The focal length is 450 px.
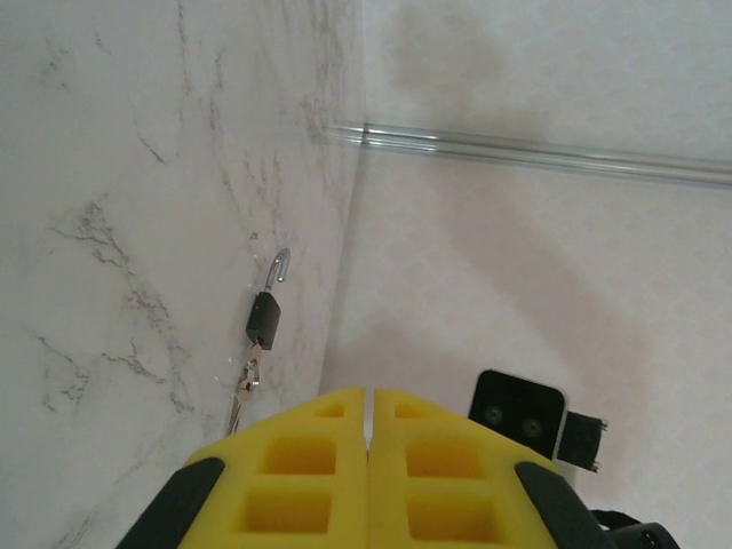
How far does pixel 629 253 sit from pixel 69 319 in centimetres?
82.8

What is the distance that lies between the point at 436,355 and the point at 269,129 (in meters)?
0.52

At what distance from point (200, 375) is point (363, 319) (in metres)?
0.52

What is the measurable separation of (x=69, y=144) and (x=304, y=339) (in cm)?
39.3

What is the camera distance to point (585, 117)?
0.70 meters

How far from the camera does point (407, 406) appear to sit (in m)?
0.08

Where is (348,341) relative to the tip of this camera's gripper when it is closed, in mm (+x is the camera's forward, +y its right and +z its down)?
(631, -27, 82)

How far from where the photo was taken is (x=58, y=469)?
0.13 meters

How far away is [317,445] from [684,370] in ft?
2.70

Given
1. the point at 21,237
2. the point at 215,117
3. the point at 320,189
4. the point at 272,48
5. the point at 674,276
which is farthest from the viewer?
the point at 674,276

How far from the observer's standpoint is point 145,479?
179 mm

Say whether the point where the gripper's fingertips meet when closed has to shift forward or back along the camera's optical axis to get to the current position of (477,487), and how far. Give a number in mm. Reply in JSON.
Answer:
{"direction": "back", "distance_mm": 37}

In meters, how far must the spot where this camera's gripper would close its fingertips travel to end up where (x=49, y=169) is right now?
0.10

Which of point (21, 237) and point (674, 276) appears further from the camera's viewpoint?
point (674, 276)

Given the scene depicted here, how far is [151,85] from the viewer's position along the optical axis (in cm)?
14.8

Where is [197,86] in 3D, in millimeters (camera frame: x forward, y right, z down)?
(178, -67, -75)

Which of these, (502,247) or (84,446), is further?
(502,247)

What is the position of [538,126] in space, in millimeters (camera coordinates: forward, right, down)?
(743, 290, -244)

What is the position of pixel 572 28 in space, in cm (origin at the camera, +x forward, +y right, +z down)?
(54.7, 25.7, -30.2)

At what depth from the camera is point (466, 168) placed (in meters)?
0.81

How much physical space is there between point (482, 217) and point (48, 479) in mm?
736

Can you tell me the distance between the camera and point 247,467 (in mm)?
62

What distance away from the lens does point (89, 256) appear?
12.9cm

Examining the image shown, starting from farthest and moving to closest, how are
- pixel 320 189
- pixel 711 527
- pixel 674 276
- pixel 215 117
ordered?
1. pixel 674 276
2. pixel 711 527
3. pixel 320 189
4. pixel 215 117

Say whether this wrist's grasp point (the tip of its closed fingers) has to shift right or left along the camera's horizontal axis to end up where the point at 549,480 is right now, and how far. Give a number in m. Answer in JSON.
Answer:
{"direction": "right", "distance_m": 0.024}

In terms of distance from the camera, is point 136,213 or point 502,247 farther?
point 502,247

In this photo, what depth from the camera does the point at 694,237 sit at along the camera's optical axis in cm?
75.9
